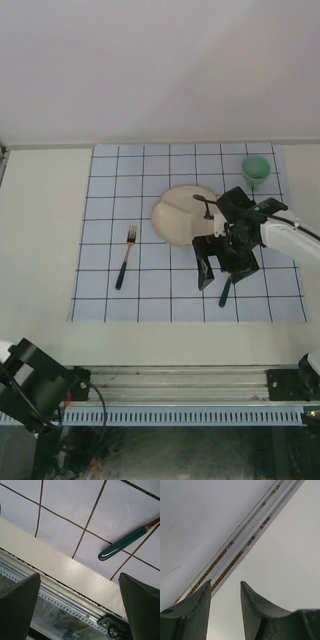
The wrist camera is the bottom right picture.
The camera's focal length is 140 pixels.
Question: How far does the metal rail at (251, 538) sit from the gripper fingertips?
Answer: 25.9 centimetres

